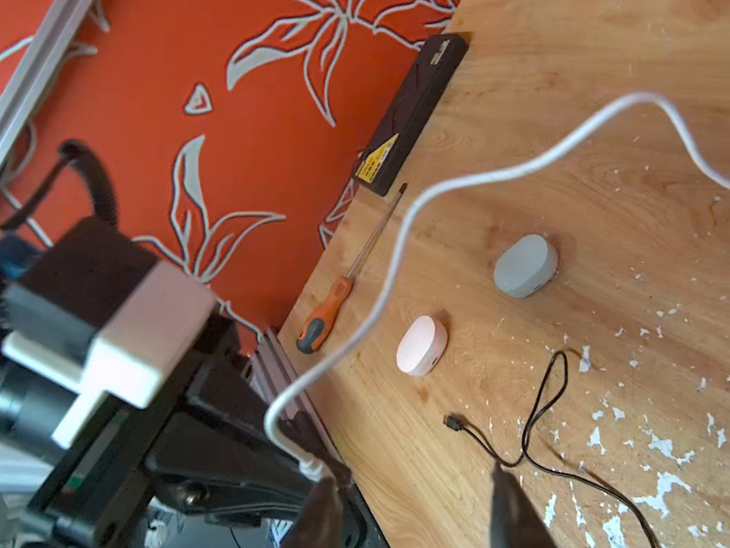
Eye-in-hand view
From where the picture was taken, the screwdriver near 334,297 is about 660 millimeters away.
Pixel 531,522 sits 80 millimeters from the camera.
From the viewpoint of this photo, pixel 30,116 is 596 millimeters away.
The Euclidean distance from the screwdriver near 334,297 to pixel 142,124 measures 337 millimeters.
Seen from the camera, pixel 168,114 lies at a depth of 662 millimeters.
